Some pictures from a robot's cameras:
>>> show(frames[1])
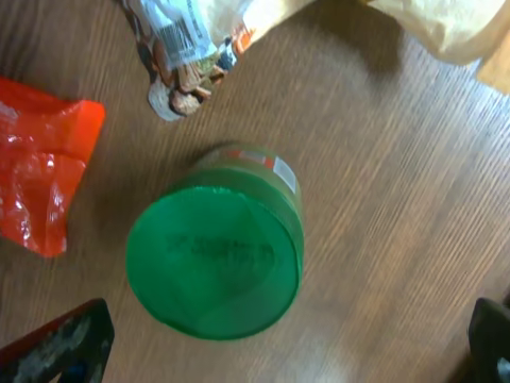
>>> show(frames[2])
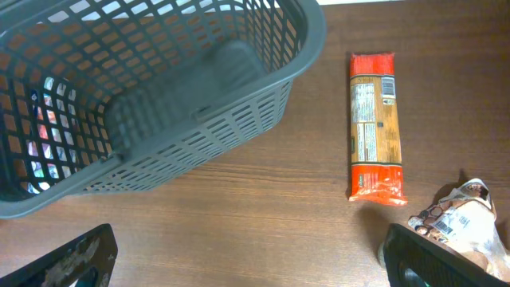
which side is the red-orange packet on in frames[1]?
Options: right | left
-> left
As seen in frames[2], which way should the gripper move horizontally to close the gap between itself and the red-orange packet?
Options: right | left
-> right
